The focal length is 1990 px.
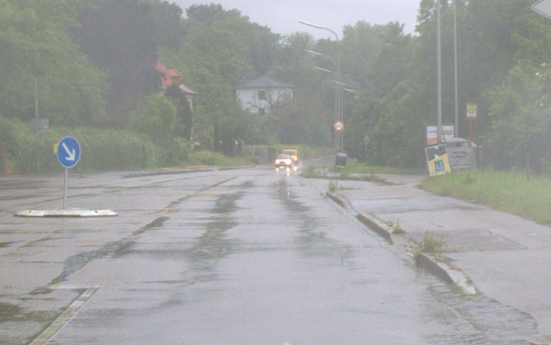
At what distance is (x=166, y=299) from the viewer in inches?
726

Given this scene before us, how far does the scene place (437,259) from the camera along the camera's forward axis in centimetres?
2393

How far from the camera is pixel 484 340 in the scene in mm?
14965

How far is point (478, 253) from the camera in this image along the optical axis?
23.8m

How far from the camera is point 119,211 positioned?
38123 mm

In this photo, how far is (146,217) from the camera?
37.9 meters

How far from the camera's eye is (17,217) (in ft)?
123
